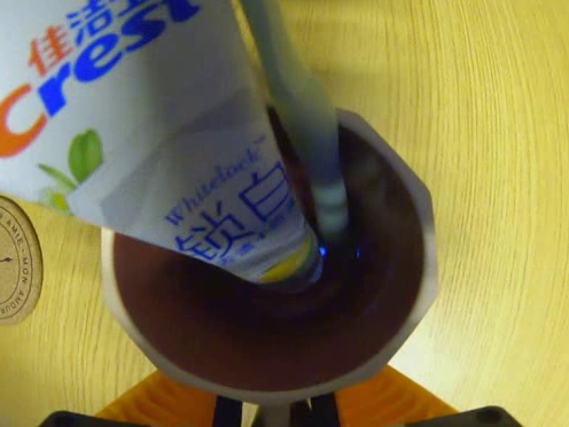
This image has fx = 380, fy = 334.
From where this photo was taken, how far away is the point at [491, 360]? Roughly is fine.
17 centimeters.
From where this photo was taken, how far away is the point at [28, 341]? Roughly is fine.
18 centimeters.
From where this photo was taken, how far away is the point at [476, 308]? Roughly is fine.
17 centimeters.
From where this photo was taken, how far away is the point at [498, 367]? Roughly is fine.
17 centimeters.
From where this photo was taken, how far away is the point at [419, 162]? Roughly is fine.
18 centimeters.
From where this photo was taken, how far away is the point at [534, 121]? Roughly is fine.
18 centimeters.
